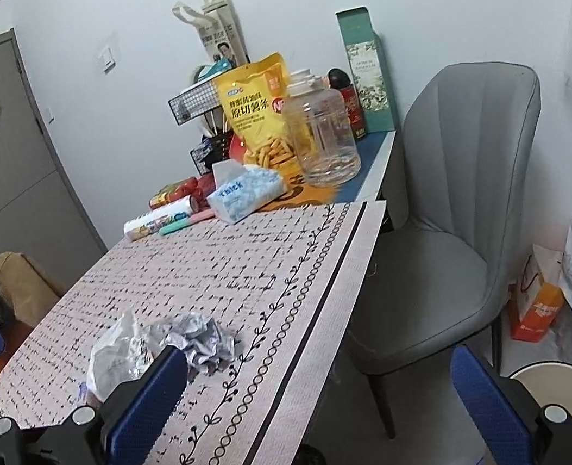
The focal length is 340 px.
The spot at (366, 28) has a depth from the camera of 72 cm.
The camera is separated from the spot at (66, 172) by 174 cm.
Relative to the camera, the spot at (271, 155) sits at a depth of 76 cm.
A straight line from the spot at (93, 257) to the spot at (366, 28) would be 201 cm long.
